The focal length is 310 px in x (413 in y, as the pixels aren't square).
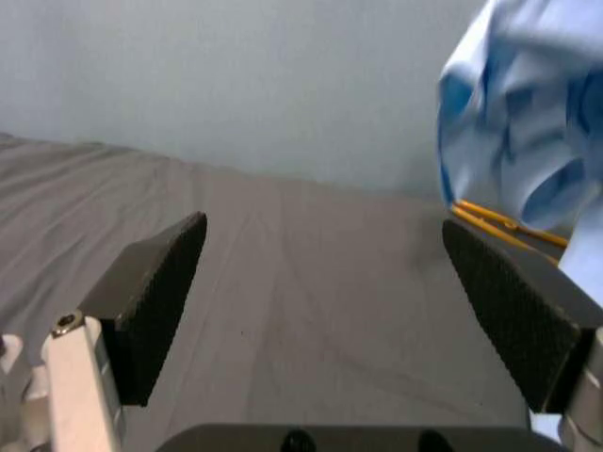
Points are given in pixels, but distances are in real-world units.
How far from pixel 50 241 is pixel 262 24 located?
0.483 metres

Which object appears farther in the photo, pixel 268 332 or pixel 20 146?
pixel 20 146

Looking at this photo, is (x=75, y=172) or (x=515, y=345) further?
(x=75, y=172)

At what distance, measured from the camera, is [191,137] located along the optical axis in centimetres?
72.6

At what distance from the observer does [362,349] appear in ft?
1.106

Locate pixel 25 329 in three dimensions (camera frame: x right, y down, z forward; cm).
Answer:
(-29.1, 8.0, 32.1)

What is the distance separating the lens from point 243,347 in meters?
0.329

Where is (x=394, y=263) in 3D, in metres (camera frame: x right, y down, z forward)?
(0.139, 0.038, 0.446)

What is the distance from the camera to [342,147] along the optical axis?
0.705 meters

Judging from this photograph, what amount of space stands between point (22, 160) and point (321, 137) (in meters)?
0.594

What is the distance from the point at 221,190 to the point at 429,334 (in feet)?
1.283

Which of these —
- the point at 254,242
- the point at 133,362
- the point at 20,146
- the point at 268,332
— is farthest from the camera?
the point at 20,146

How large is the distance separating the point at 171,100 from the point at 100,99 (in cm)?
17.5

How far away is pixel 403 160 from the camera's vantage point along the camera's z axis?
0.704 meters

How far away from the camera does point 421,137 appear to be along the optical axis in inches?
26.95

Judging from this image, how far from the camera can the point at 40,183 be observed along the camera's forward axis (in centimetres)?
51.9

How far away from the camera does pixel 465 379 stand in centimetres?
32.0
